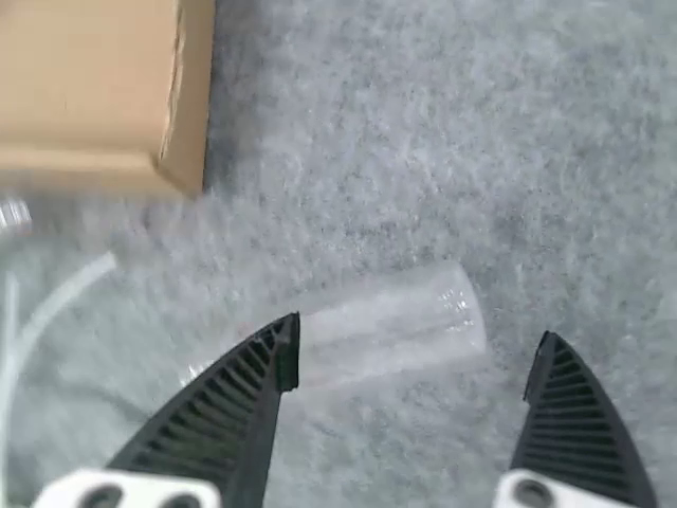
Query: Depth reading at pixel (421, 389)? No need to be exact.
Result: Roughly 207 millimeters.
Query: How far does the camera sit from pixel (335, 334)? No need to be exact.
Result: 211 millimeters or so.
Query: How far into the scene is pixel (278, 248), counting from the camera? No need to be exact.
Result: It's 216 millimeters away.
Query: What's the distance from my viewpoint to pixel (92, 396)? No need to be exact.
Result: That's 202 millimeters.
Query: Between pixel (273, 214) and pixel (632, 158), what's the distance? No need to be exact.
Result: Roughly 165 millimeters in a straight line.
